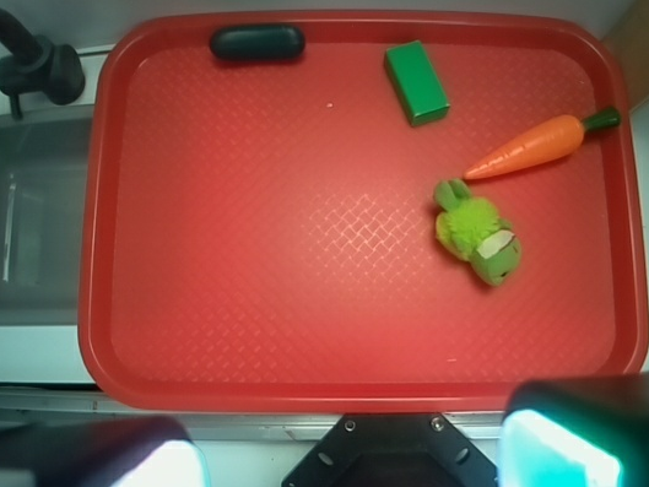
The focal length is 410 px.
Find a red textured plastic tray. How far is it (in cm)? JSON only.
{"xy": [109, 242], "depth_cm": 29.7}
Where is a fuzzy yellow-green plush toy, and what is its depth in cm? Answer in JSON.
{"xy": [476, 234], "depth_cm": 27.5}
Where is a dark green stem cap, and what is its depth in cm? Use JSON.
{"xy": [601, 120], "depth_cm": 29.7}
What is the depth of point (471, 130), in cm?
31.2
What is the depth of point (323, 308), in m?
0.30
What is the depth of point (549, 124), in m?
0.29
